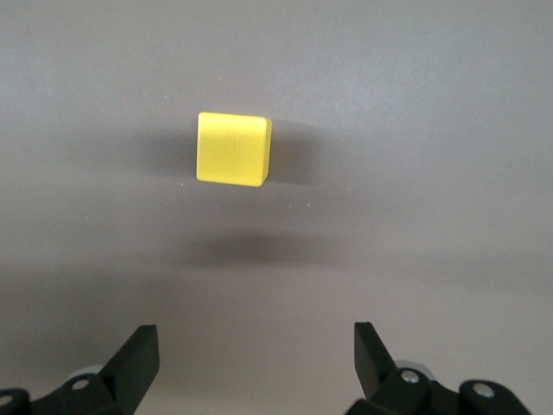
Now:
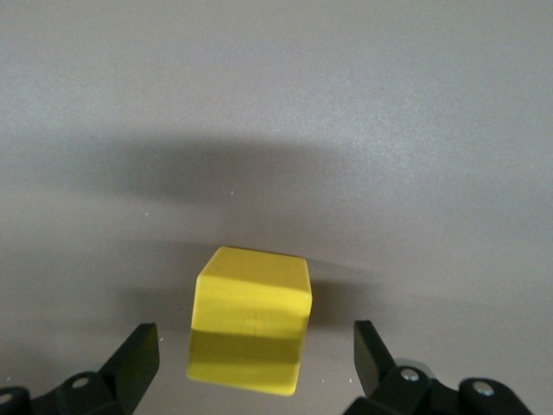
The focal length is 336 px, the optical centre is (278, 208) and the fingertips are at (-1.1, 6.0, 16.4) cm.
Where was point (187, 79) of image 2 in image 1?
out of view
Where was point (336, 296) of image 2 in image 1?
[297, 150]
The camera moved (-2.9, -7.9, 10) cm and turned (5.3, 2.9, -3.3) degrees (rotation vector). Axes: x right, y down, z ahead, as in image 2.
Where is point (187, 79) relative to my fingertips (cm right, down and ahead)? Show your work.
In image 1: out of view, so can't triangulate
Estimated depth: about 17.4 cm
Right of the camera = (x - centre x) * depth / focal length = (187 - 278) * 17.4 / 336 = -4.7 cm
Down from the camera = (y - centre y) * depth / focal length = (79 - 208) * 17.4 / 336 = -6.7 cm
Offset = (right, down, depth) - fingertips = (-4.7, -6.7, 17.4) - (-1.1, 6.0, 16.4) = (-3.6, -12.7, 1.0) cm
Is that point where the fingertips would close? no
